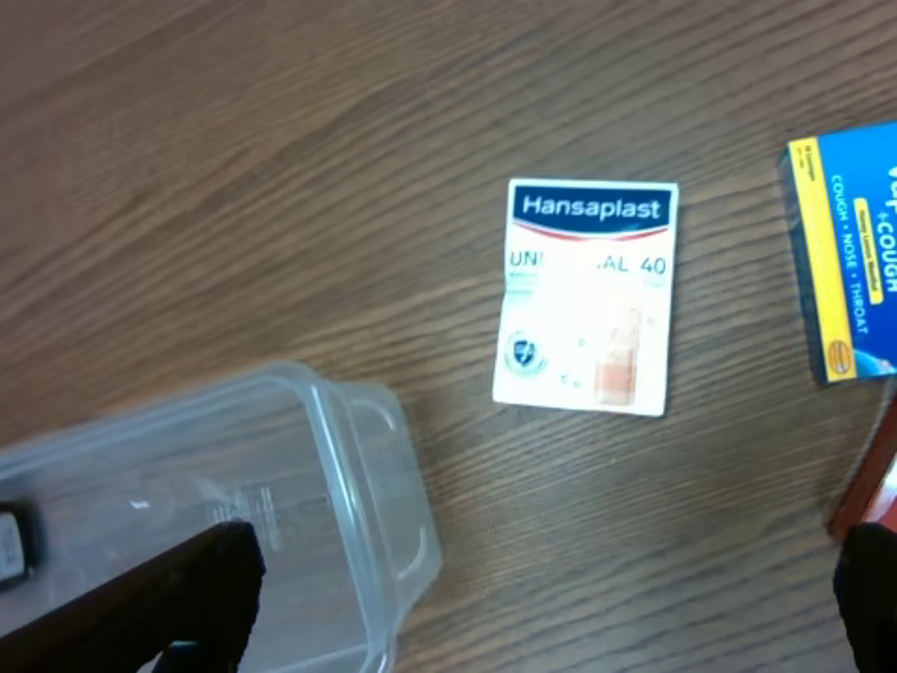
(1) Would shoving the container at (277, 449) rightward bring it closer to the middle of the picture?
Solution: yes
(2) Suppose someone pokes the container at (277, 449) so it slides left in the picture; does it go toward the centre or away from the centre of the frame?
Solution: away from the centre
